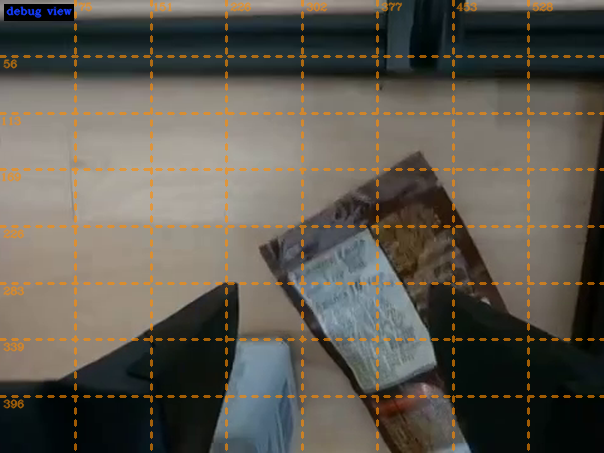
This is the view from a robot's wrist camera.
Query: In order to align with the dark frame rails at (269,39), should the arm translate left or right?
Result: left
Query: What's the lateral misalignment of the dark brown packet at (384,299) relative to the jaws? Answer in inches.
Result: 1 right
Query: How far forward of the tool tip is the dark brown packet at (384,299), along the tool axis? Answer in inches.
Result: 2
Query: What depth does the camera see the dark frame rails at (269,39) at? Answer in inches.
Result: 6
